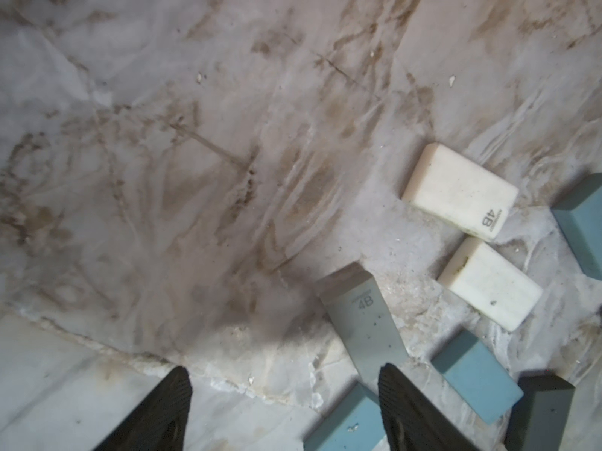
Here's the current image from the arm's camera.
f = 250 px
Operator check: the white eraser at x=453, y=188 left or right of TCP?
right
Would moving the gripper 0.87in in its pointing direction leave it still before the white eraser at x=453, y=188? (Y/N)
Y
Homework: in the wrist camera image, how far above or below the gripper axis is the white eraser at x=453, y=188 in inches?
2in up
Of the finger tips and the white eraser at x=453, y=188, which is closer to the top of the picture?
the white eraser at x=453, y=188
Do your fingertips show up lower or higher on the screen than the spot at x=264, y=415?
higher
